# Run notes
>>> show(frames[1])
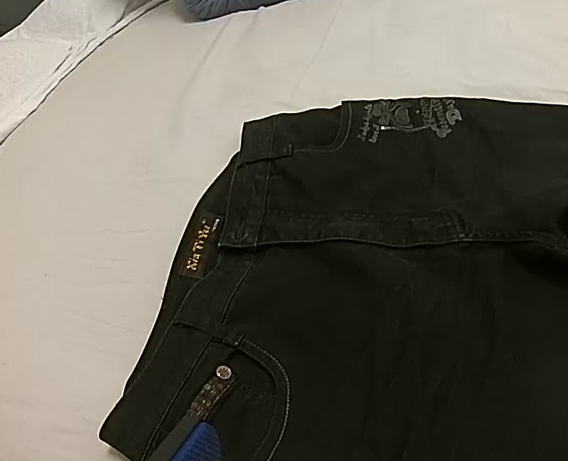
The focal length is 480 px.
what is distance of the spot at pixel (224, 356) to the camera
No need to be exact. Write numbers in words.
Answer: Thirty-six centimetres.
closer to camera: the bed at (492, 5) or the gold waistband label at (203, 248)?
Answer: The gold waistband label.
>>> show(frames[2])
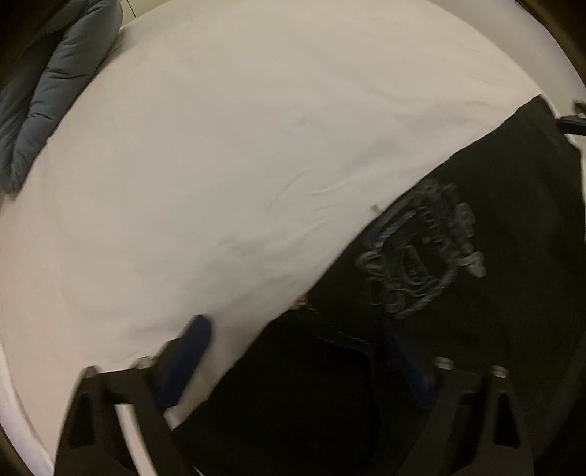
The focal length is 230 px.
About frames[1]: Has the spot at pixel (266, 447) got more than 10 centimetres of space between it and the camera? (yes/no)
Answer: Yes.
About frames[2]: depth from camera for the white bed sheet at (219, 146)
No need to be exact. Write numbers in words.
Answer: Thirteen centimetres.
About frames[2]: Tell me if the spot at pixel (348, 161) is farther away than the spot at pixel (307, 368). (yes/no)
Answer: Yes.
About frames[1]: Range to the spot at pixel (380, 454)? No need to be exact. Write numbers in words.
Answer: Twenty-seven centimetres.
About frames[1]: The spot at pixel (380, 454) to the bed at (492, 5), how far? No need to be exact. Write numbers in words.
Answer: Eighty-four centimetres.
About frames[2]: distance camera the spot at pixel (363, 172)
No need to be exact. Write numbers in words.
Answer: Thirteen centimetres.
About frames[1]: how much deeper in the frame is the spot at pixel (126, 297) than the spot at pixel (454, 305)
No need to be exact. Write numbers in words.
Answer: Twelve centimetres.
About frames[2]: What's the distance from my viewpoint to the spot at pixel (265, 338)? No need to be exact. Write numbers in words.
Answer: Twelve centimetres.
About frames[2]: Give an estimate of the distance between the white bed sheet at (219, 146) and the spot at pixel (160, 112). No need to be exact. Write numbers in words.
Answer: Nine centimetres.
